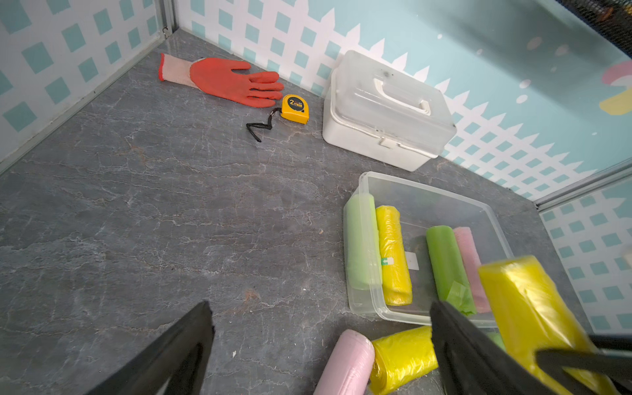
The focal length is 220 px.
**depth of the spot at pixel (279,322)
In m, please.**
Looks like 0.285 m.

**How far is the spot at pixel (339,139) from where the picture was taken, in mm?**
About 461 mm.

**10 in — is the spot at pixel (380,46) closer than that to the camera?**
No

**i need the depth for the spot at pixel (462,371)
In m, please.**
Its depth is about 0.071 m.

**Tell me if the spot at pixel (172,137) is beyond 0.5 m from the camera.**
No

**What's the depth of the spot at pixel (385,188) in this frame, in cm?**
Somewhere near 37.7 cm.

